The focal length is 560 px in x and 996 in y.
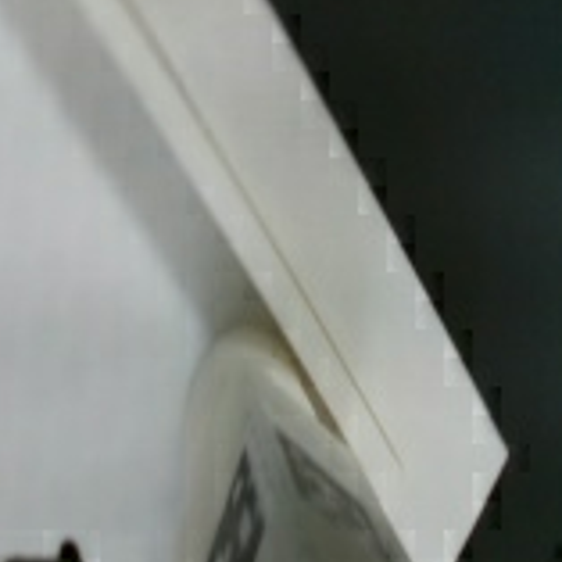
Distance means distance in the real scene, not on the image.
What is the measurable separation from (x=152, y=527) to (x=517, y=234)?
115 millimetres

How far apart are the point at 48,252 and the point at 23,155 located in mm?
14

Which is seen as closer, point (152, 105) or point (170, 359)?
point (152, 105)

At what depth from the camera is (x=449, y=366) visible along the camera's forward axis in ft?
0.450

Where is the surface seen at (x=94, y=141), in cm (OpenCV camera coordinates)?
(-4.7, -2.0, 14.2)

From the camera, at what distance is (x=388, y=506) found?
137 mm

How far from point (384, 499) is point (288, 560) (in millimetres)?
67

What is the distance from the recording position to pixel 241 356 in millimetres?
137

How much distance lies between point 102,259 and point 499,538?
0.417 ft

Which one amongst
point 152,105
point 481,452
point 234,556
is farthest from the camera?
point 481,452

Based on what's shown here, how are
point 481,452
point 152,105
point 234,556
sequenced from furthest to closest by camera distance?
1. point 481,452
2. point 152,105
3. point 234,556

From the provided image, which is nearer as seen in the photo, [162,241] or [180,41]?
[180,41]

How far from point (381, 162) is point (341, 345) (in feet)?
0.132

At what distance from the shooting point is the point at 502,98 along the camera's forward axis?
0.163 meters

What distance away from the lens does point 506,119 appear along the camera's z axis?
16.4cm

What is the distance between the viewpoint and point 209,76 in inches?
4.73

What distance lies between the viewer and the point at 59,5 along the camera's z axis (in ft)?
0.452

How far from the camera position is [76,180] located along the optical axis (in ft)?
0.466

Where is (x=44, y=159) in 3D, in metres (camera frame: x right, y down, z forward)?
(-0.058, -0.017, 0.140)

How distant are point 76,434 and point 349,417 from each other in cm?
7.1

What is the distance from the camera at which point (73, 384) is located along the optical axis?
0.480 feet

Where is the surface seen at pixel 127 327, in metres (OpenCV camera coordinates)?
(-0.040, 0.007, 0.147)
